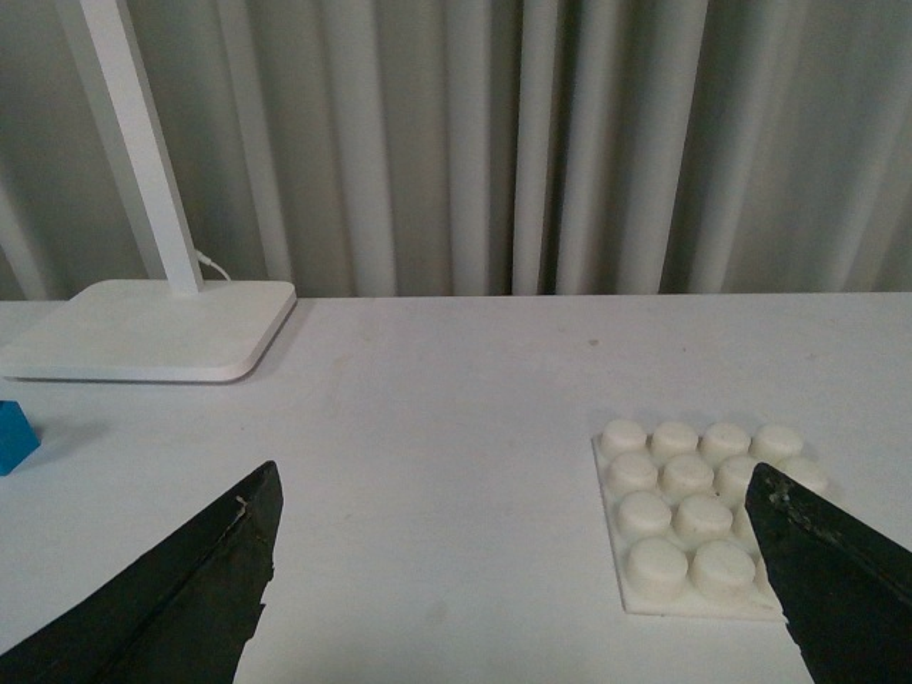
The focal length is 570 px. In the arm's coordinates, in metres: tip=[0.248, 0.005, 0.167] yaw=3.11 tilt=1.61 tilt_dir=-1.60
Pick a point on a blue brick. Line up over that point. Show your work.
Blue brick: at (17, 435)
Going straight down, the gripper lands: below the picture
Offset right in the picture ~ -0.295 m
Offset up in the picture ~ 0.214 m
Picture right, in the arm's axes = (cos(yaw), sin(yaw)) = (cos(3.11), sin(3.11)) = (-1.000, 0.032)
Picture up, in the arm's axes = (-sin(yaw), cos(yaw)) = (-0.032, -1.000)
Move = offset right * picture right + offset up * picture up = -0.295 * (-1.000, 0.032) + 0.214 * (-0.032, -1.000) = (0.288, -0.223) m
New position = tip + move = (0.248, 0.005) + (0.288, -0.223) = (0.536, -0.218) m
Length of the move = sqrt(0.288**2 + (-0.223)**2) = 0.364 m
Lined up before the move (within 0.02 m)? 0.364 >= 0.02, so no
